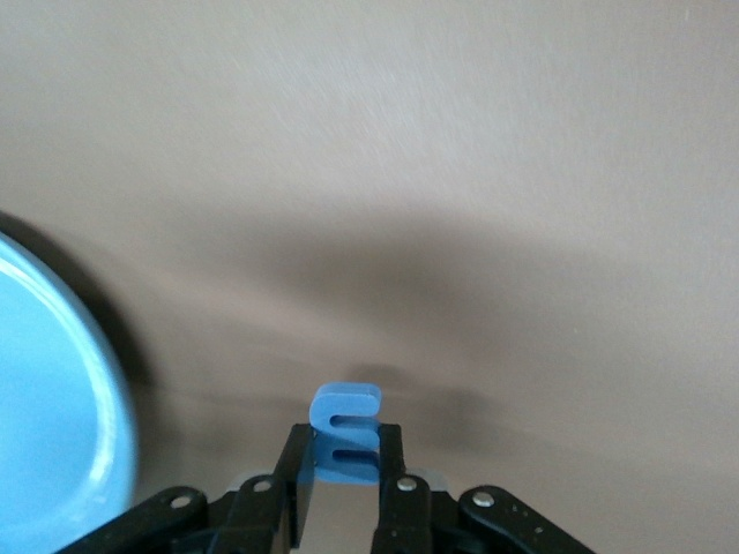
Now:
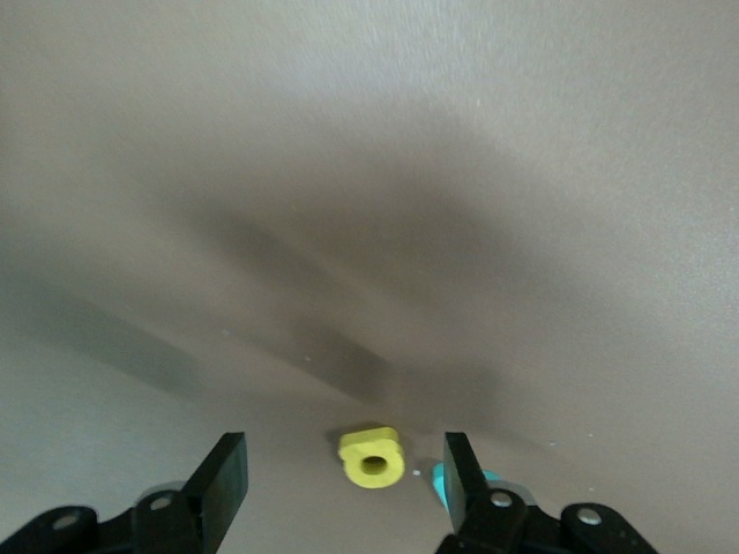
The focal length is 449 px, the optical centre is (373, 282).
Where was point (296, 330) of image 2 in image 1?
hidden
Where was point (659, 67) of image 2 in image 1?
[707, 278]
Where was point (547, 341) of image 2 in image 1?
[683, 486]
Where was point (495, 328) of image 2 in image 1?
[635, 485]
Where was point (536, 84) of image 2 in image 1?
[618, 311]
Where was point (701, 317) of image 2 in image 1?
out of view
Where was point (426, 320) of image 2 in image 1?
[576, 490]
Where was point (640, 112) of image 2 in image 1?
[703, 309]
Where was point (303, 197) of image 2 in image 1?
[462, 423]
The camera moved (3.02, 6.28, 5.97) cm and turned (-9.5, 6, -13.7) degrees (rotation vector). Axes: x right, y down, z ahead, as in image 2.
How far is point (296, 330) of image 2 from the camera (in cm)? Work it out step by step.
Match in image 1: hidden, so can't triangulate
Depth ≈ 16.9 cm
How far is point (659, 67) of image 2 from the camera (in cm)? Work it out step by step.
Match in image 1: (707, 278)
Lens distortion: small
Corrected for the turn = (707, 278) rotated by (9.5, -6, 13.7) degrees = (640, 276)
Parallax in y = 276 - 67 = 209 px
Pixels from centre = 276 - 282 = -6 px
Depth = (focal length * move down - pixels from centre * move ahead) / parallax = (449 * 6.28 - (-6) * 5.97) / 209 = (2819.72 - (-35.82)) / 209 = 2855.54 / 209 = 13.7 cm
